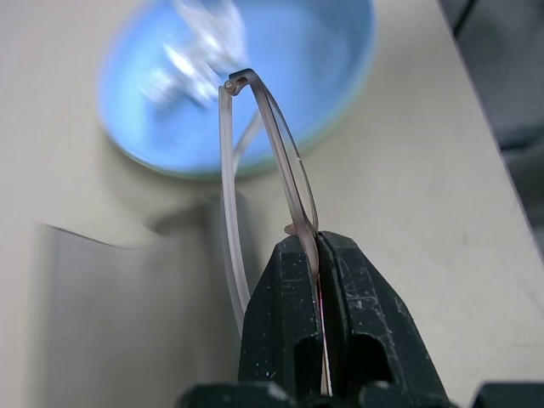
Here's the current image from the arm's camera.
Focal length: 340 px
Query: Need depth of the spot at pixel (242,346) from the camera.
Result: 6.3 cm
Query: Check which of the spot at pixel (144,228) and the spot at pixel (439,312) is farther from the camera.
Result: the spot at pixel (144,228)
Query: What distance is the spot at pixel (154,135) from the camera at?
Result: 21.6 cm
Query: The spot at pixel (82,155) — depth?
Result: 22.7 cm
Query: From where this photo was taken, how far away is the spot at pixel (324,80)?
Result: 19.6 cm
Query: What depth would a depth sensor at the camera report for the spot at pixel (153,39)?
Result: 24.2 cm
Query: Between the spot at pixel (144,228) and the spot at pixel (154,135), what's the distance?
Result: 6.3 cm
